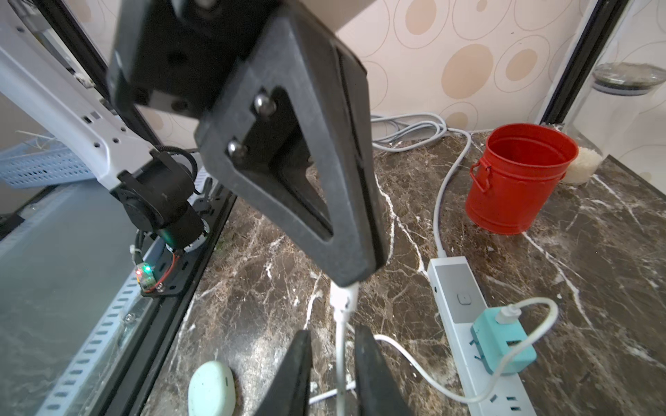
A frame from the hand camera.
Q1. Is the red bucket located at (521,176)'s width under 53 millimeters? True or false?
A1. False

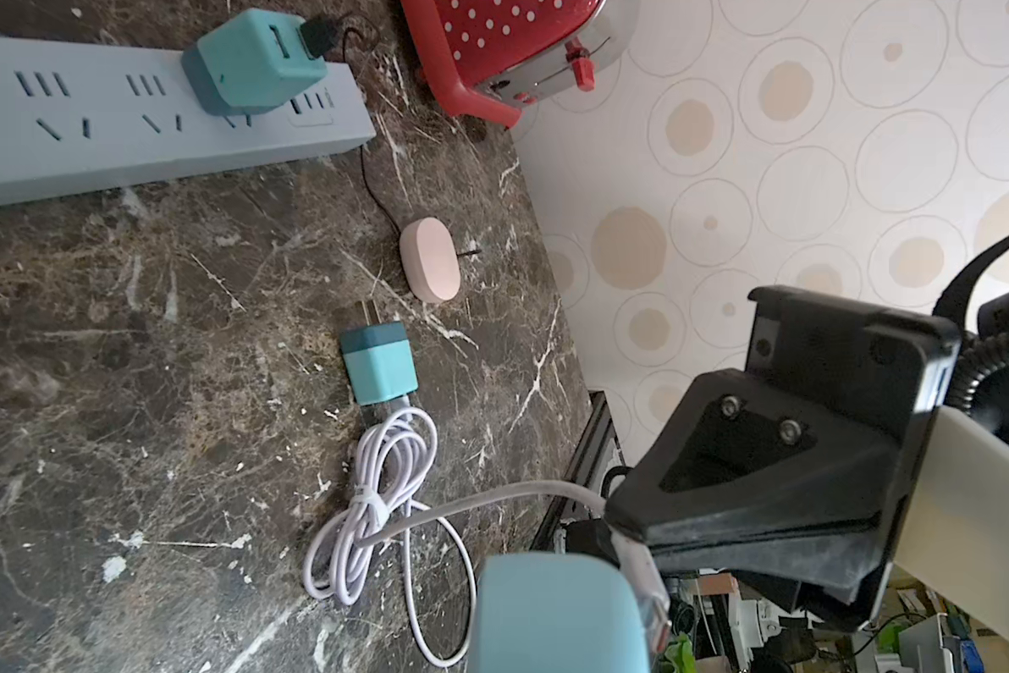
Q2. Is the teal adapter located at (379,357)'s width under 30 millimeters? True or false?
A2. False

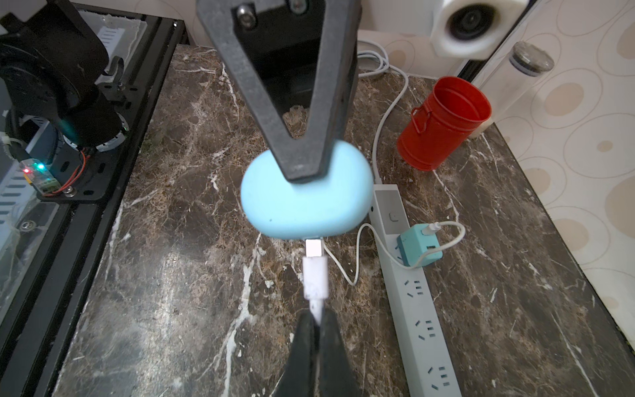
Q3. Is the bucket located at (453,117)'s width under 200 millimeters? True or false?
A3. True

